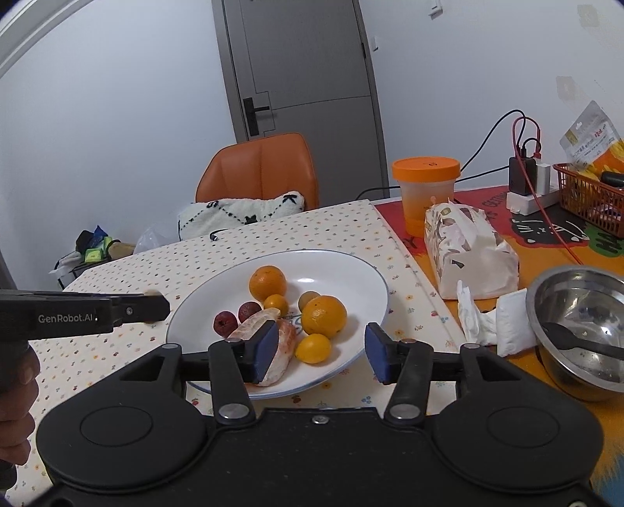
Looking at pixel <109, 274> and pixel <326, 309>, the one further back is pixel <109, 274>.
The depth of pixel <110, 257> exceeds that of pixel <187, 63> by 22 cm.
In the comparison between pixel <493, 304> and pixel <330, 114>, the closer to the camera is pixel <493, 304>.
